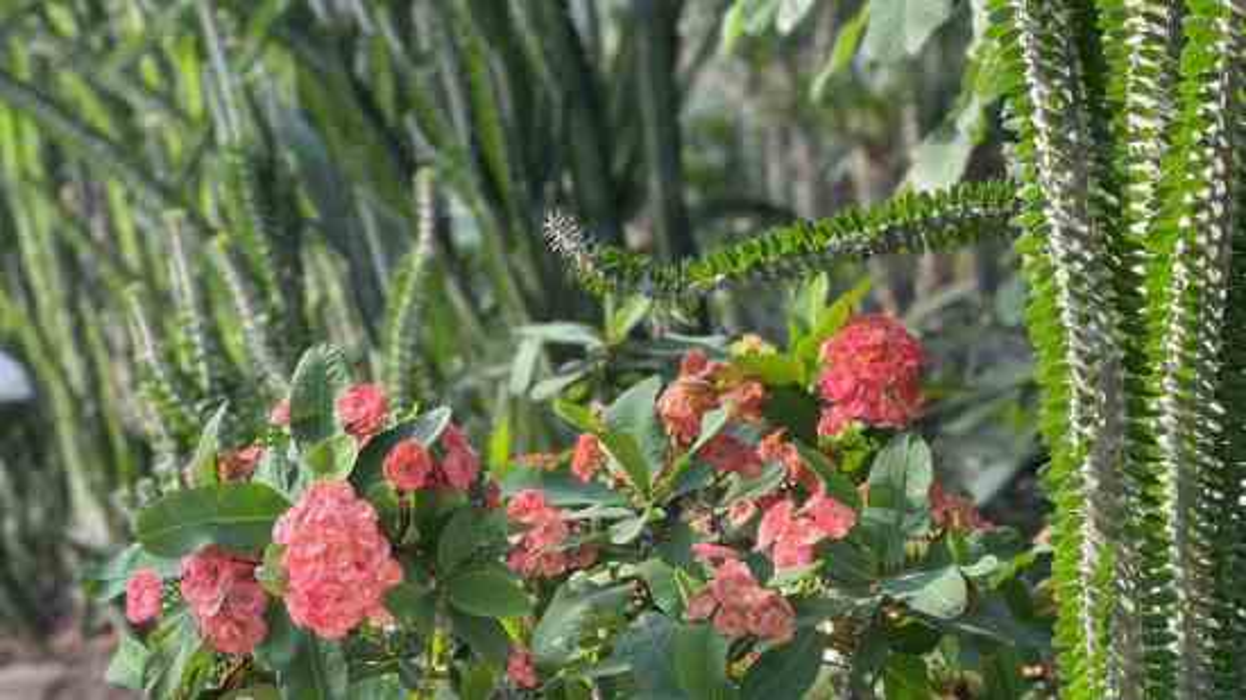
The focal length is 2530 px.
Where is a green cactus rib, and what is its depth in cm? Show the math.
Position in the image: (796, 241)
Edge pixels: (578, 272), (1013, 209)
Size in the image = sqrt((1013 - 578)^2 + (272 - 209)^2) = 440 px
True size: about 36.3 cm
Distance from the camera = focal length * true size / size in the image = 2530 * 36.3 / 440 = 208.7 cm
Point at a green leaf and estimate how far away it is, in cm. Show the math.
Position in the image: (211, 519)
Edge pixels: (137, 531), (288, 506)
Size in the image = sqrt((288 - 137)^2 + (531 - 506)^2) = 153 px
True size: about 12.0 cm
Distance from the camera = focal length * true size / size in the image = 2530 * 12.0 / 153 = 198.4 cm
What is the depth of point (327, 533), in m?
1.92
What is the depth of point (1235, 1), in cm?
176.7
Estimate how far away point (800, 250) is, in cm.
208.8
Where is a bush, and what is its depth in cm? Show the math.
Position in the image: (590, 544)
Edge pixels: (100, 578), (1038, 551)
Size in the image = sqrt((1038 - 100)^2 + (578 - 551)^2) = 938 px
True size: about 77.3 cm
Distance from the camera = focal length * true size / size in the image = 2530 * 77.3 / 938 = 208.5 cm
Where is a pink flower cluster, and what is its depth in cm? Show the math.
Position in the image: (334, 560)
Edge pixels: (322, 481), (345, 635)
Size in the image = sqrt((345 - 322)^2 + (635 - 481)^2) = 156 px
True size: about 11.8 cm
Distance from the camera = focal length * true size / size in the image = 2530 * 11.8 / 156 = 191.4 cm
